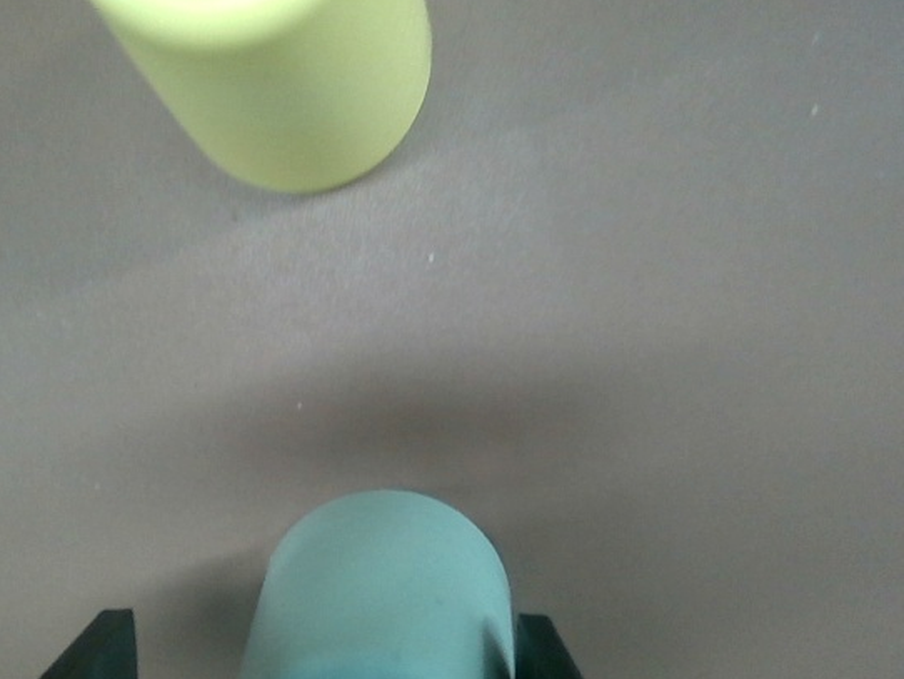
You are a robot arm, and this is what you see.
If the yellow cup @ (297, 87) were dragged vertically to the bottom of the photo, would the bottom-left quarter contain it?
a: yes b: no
a: yes
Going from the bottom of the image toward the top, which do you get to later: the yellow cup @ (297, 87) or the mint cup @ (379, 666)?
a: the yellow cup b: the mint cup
a: the yellow cup
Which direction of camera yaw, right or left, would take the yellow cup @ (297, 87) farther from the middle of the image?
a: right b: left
a: right
